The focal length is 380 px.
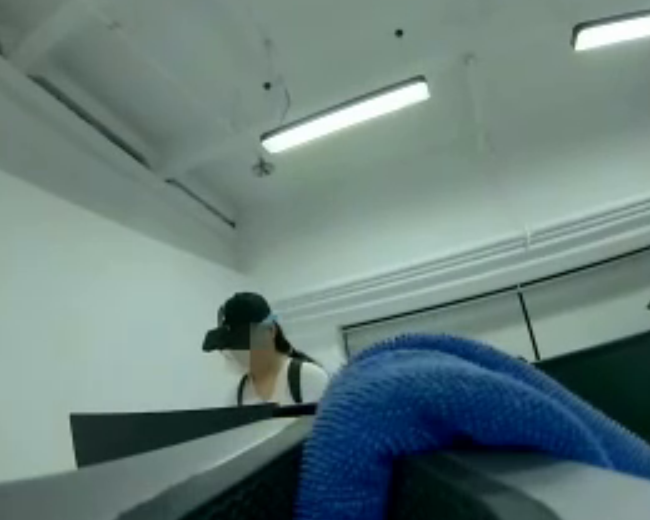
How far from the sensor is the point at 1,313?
162.1 cm

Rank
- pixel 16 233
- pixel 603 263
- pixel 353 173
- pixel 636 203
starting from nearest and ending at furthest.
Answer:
pixel 16 233
pixel 636 203
pixel 603 263
pixel 353 173

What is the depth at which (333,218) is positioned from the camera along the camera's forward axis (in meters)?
3.73

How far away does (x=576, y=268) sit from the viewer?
119.49 inches

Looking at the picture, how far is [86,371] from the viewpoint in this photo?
78.43 inches

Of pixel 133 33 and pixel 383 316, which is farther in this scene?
pixel 383 316

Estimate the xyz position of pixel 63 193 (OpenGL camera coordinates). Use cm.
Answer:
(-180.9, 43.6, -231.9)

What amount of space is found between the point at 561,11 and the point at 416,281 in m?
2.40

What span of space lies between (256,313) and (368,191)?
270.6cm

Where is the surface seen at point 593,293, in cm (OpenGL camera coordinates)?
(238.3, -32.8, -292.5)

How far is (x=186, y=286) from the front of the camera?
304.0cm

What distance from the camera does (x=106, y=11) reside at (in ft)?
6.36

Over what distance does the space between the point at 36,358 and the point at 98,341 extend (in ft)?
1.40

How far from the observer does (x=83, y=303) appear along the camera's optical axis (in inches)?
83.05

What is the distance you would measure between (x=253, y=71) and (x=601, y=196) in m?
3.00

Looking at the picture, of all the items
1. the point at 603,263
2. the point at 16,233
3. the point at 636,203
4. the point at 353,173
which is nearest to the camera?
the point at 16,233

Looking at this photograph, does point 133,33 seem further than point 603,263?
No

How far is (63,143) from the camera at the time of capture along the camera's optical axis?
241.0 cm

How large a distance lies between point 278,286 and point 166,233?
121.8 centimetres

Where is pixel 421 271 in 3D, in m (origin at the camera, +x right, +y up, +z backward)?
(0.796, -0.097, -3.071)

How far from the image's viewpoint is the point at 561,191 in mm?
2883

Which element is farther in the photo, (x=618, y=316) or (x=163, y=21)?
(x=618, y=316)

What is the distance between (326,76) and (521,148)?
1.87 m
